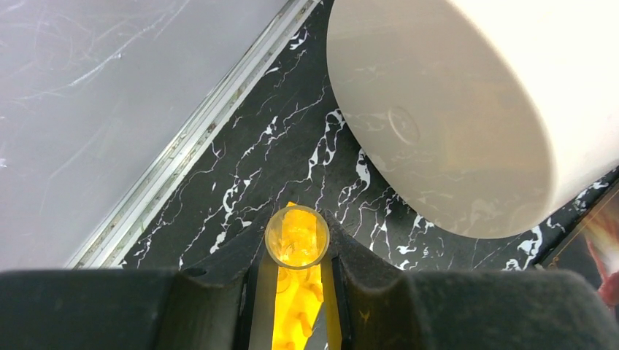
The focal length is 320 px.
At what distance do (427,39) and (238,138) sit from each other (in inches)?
10.25

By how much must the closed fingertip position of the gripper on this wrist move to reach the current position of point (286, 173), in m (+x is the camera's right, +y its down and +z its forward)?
(-0.019, -0.024, 0.235)

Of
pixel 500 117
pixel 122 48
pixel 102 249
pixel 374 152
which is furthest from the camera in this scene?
pixel 102 249

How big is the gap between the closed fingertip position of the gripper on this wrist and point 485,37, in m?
0.124

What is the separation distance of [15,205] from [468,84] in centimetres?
35.7

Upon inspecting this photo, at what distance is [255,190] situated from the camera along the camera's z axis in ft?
1.239

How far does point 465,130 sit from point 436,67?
0.044 metres

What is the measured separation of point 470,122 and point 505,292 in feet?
0.600

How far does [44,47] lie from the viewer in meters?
0.212

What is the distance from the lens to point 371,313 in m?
0.049

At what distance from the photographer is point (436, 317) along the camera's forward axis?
0.031 metres

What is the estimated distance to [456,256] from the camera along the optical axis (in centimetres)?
37.1

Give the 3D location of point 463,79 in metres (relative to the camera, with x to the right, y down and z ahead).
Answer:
(0.090, -0.056, 0.176)

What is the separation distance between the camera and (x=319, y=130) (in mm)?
398

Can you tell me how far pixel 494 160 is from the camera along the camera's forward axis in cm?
19.1

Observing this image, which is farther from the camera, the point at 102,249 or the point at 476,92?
the point at 102,249

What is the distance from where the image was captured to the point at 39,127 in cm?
24.2

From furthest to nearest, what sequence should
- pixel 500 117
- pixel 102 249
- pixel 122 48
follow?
pixel 102 249 → pixel 122 48 → pixel 500 117

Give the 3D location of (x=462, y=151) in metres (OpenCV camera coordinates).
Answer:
(0.108, -0.018, 0.214)

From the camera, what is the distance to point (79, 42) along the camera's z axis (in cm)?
23.1

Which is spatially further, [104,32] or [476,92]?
[104,32]

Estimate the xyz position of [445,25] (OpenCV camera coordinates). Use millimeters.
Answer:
(75, -81, 166)

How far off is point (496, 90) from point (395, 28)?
7.7 centimetres

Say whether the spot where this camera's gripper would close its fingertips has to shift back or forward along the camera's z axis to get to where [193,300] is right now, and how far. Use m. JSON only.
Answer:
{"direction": "back", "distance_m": 0.107}

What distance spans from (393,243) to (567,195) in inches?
8.21

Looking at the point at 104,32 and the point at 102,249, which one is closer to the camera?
the point at 104,32

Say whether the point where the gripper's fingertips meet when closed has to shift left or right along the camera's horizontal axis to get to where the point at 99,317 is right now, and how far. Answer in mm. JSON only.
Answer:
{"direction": "left", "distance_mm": 18}
